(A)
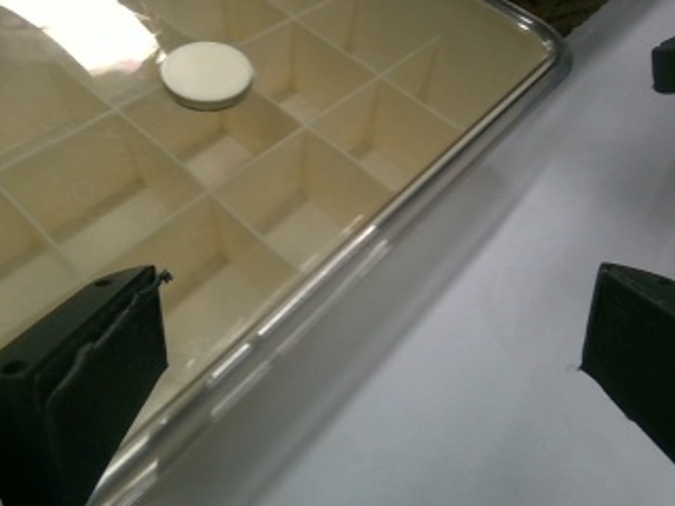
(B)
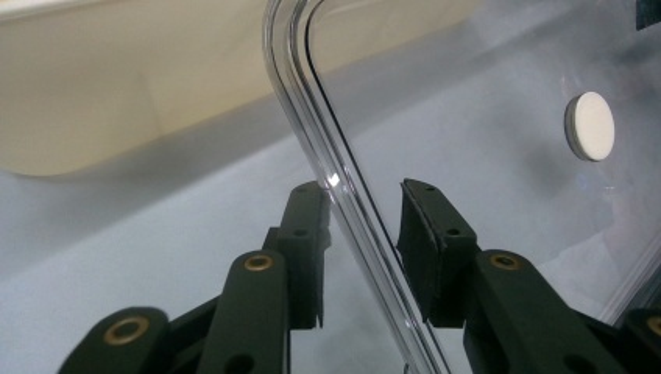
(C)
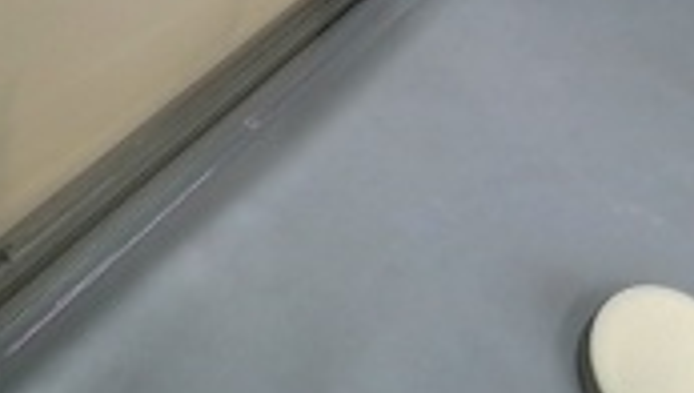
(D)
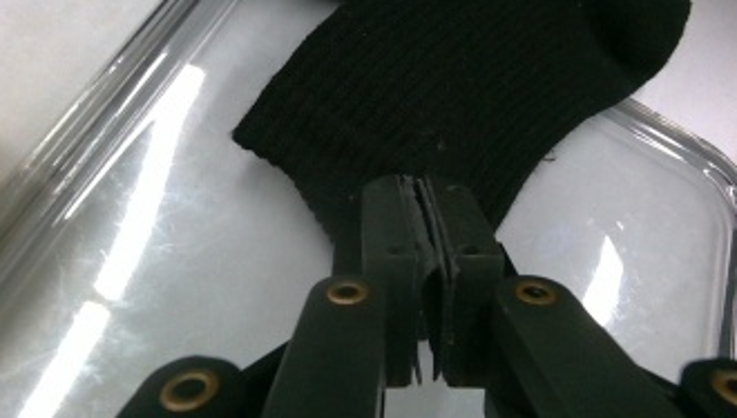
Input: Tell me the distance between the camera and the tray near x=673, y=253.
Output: 157 mm from the camera.
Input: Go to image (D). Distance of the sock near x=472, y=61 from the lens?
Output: The depth is 116 mm.
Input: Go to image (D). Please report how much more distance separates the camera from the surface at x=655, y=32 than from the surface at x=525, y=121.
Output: Approximately 27 mm.
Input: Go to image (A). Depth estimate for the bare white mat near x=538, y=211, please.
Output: It's 272 mm away.
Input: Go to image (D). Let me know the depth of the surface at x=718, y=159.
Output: Approximately 170 mm.
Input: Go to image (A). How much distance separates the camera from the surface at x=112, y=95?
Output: Its depth is about 264 mm.
